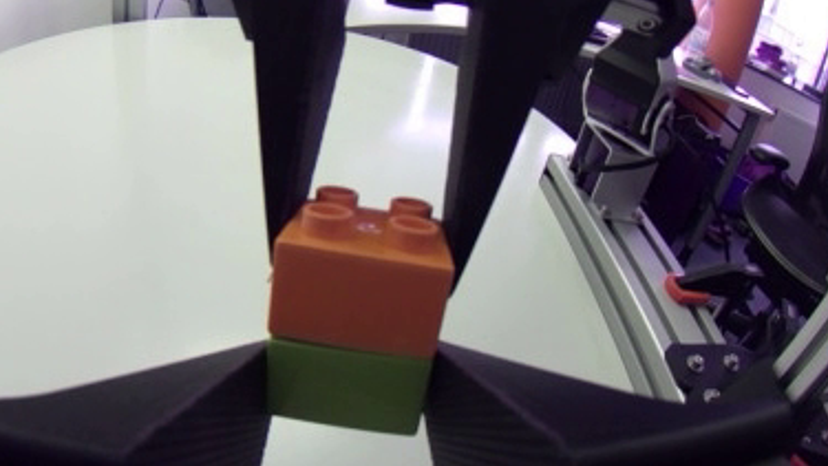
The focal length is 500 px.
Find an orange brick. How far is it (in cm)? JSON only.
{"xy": [363, 266], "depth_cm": 8.6}
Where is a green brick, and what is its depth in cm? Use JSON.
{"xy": [345, 387], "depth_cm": 9.4}
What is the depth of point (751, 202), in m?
1.007
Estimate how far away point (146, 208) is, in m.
0.396
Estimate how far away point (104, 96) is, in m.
0.565
